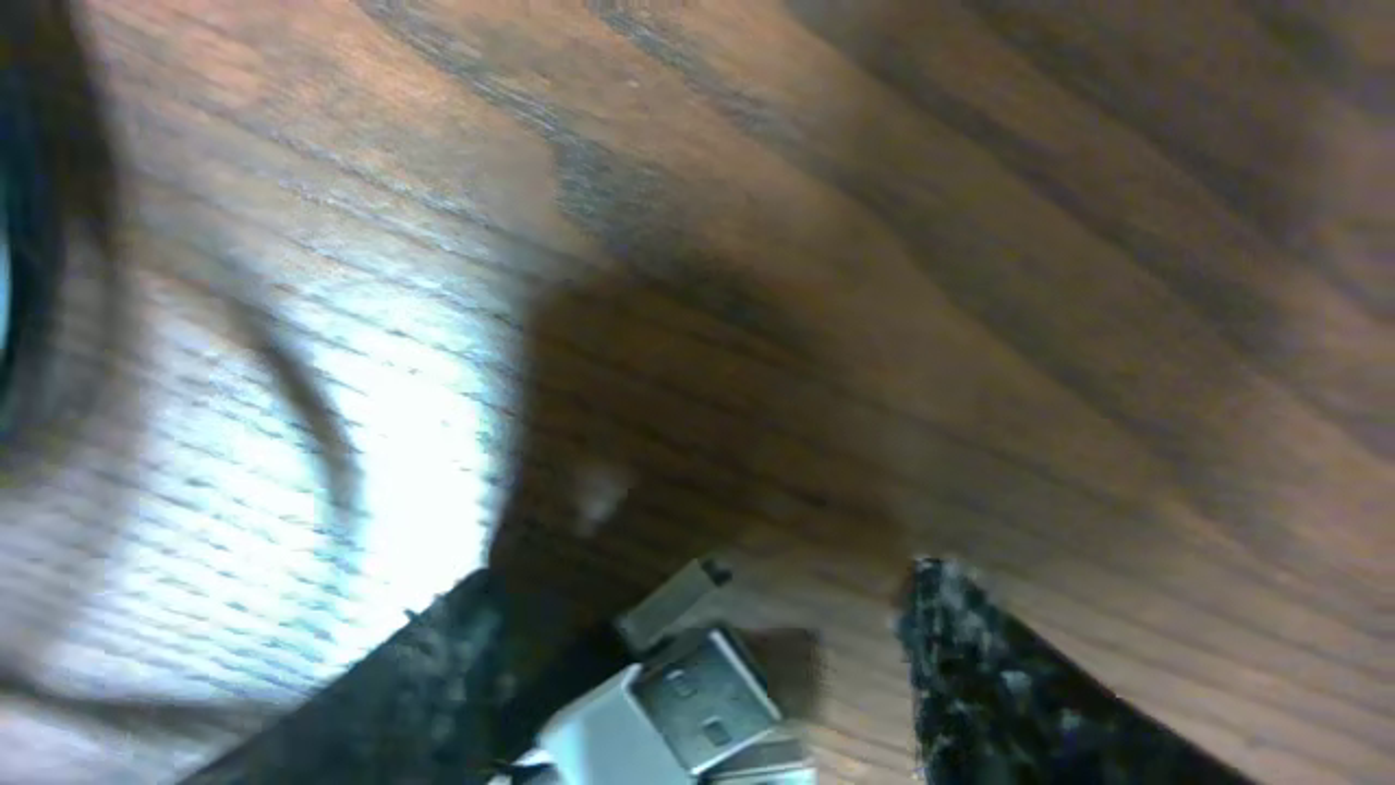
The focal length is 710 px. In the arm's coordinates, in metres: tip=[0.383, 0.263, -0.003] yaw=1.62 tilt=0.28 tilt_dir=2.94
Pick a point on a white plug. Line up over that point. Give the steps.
White plug: pixel (681, 703)
Going straight down, the gripper lands at: (687, 632)
Offset right in the picture ≈ -0.002 m
Offset up in the picture ≈ -0.011 m
Picture right, in the arm's axes = (cos(yaw), sin(yaw)) = (cos(1.62), sin(1.62)) = (-0.049, 0.999)
Picture up, in the arm's axes = (-sin(yaw), cos(yaw)) = (-0.999, -0.049)
Move = offset right × picture right + offset up × picture up = -0.002 × (-0.049, 0.999) + (-0.011) × (-0.999, -0.049) = (0.011, -0.001) m
New position = tip + move = (0.383, 0.263) + (0.011, -0.001) = (0.394, 0.262) m
Length of the move = √(0.011² + (-0.001)²) = 0.011 m
Lined up before moving (within 0.02 m)? 0.011 < 0.02, so yes
